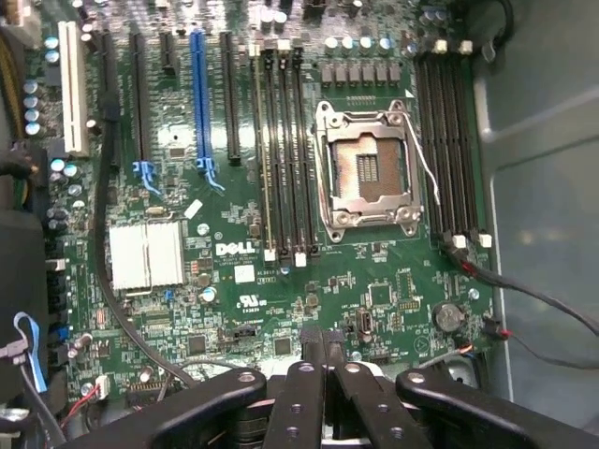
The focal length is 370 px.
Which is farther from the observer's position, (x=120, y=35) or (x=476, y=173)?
(x=476, y=173)

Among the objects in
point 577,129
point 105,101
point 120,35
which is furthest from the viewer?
point 120,35

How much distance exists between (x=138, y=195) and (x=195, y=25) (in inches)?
5.06

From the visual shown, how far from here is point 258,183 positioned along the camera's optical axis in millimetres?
261

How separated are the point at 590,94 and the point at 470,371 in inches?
8.30

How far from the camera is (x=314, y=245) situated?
0.252 meters

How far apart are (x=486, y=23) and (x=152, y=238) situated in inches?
11.19

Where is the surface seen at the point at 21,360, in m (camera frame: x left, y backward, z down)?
(0.115, -0.152, 0.055)

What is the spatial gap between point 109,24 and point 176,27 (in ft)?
0.150

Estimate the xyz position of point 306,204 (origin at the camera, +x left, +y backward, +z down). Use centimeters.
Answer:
(-0.6, -26.2, -1.8)

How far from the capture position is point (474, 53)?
0.282 m

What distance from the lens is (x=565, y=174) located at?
8.34 inches

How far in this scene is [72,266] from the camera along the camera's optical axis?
0.244 meters

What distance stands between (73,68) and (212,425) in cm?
24.7

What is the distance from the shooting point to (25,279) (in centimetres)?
20.1

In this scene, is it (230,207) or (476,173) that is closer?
(230,207)

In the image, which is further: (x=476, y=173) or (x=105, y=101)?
(x=476, y=173)

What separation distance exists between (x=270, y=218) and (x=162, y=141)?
92 mm

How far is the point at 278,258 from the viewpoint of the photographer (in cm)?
25.6

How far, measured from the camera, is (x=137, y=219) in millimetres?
250

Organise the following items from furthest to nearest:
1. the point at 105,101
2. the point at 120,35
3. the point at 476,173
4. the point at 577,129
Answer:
1. the point at 476,173
2. the point at 120,35
3. the point at 105,101
4. the point at 577,129

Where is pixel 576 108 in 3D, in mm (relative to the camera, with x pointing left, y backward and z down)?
(-154, -203, -67)

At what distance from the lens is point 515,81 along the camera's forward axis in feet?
0.817
